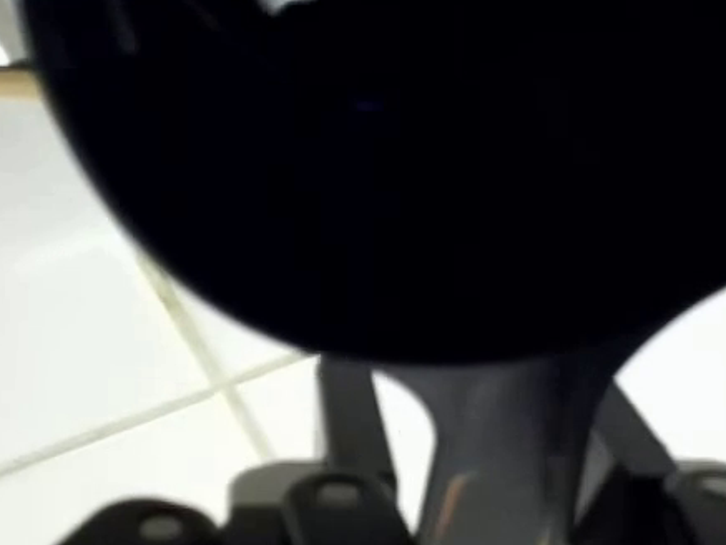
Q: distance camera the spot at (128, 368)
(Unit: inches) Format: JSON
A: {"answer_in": 9.5}
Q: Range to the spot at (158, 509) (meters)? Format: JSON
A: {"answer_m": 0.119}
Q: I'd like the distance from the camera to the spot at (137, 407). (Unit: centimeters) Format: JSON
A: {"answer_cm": 25.1}
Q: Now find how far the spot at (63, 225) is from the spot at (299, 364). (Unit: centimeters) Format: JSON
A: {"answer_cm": 6.5}
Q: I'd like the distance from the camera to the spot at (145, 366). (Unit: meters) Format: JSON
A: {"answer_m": 0.243}
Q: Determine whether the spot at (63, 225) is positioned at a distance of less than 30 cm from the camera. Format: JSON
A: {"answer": true}
